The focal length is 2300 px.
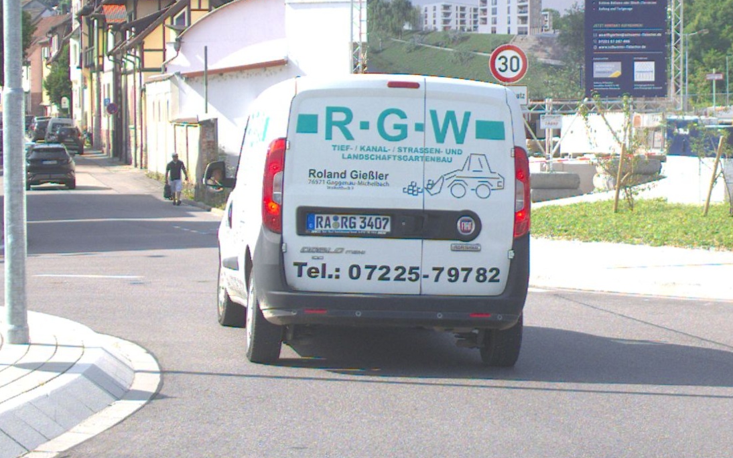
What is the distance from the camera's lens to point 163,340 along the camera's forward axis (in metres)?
16.2

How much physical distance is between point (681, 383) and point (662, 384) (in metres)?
0.11

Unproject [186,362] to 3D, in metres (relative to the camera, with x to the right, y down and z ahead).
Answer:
(-1.14, 0.84, 14.59)

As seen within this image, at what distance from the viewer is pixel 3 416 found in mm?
10687

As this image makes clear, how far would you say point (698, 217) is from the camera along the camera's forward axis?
30738mm

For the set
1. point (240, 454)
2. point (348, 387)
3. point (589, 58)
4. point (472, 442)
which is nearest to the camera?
point (240, 454)

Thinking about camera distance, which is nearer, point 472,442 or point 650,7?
point 472,442

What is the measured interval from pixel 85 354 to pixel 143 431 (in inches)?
99.5

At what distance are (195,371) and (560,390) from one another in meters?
2.28

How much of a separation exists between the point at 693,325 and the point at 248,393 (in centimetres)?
670

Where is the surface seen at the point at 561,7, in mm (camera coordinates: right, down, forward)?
(3839, -4327, 44895)

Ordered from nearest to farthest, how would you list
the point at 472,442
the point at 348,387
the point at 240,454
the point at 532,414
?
the point at 240,454
the point at 472,442
the point at 532,414
the point at 348,387

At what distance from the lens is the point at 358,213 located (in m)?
13.8

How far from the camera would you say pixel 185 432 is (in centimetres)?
1132

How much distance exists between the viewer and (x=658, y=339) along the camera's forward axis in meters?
17.6

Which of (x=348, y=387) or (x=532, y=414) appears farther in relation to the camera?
(x=348, y=387)

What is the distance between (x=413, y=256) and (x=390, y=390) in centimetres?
90

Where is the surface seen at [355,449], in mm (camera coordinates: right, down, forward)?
(-50, 1020, 10729)

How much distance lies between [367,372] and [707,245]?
1233 centimetres

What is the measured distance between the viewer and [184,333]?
666 inches

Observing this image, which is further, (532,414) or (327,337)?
(327,337)

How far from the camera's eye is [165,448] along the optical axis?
1079 centimetres

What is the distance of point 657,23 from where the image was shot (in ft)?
148
